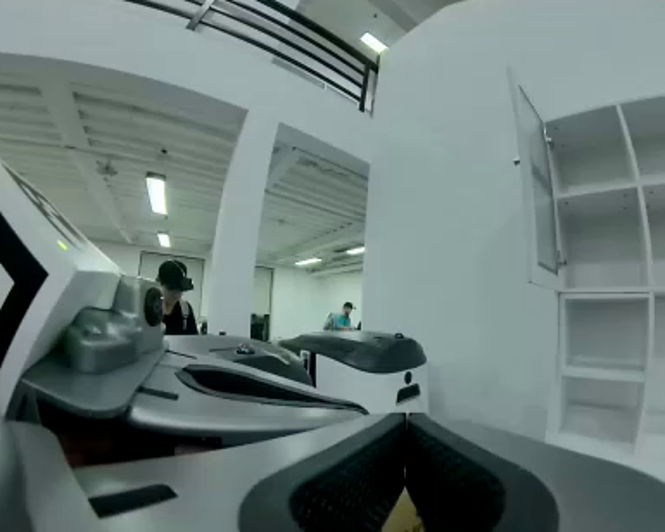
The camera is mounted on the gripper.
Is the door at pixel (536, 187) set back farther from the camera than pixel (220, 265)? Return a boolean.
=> False
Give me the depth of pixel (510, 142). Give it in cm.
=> Around 101.2 centimetres
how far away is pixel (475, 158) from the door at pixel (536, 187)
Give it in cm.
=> Around 78.0 centimetres
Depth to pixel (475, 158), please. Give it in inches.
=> Around 46.4 inches
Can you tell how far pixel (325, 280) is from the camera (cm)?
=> Around 554.5 centimetres
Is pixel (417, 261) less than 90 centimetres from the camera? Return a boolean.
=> False
